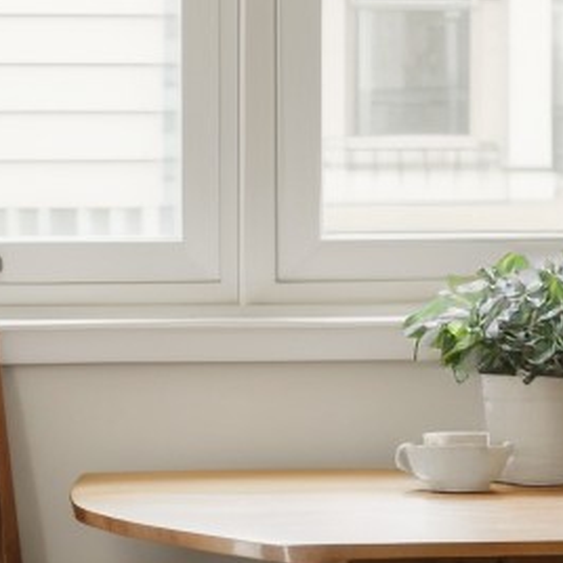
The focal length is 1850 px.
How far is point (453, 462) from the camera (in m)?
2.04
